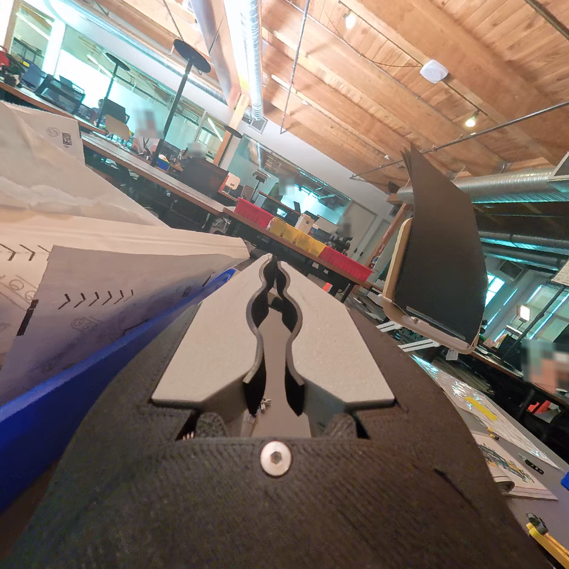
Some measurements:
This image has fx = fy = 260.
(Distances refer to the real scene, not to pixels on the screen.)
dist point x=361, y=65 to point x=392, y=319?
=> 4.67 m
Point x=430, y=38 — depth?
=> 2.70 m
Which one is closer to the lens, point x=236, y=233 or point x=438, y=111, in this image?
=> Point x=236, y=233
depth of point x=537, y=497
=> 0.42 m
